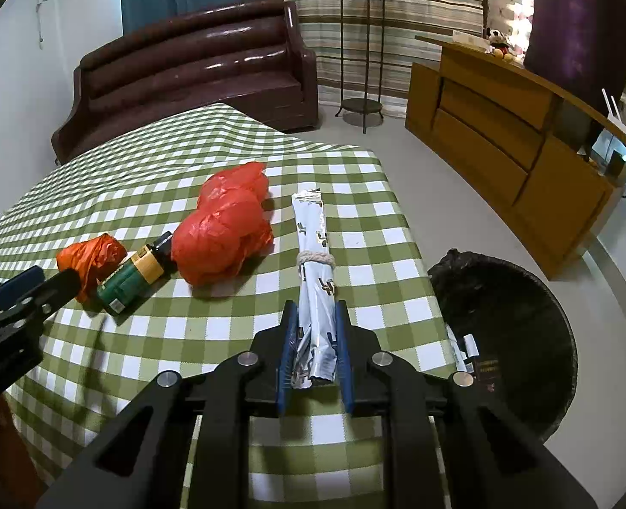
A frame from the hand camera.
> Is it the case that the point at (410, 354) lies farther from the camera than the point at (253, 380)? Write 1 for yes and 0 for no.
1
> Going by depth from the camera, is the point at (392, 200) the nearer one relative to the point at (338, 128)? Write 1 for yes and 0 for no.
1
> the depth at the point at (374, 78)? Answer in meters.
1.515 meters.
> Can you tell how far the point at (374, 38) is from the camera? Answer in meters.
1.283 meters.
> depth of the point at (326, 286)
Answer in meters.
0.121 meters.
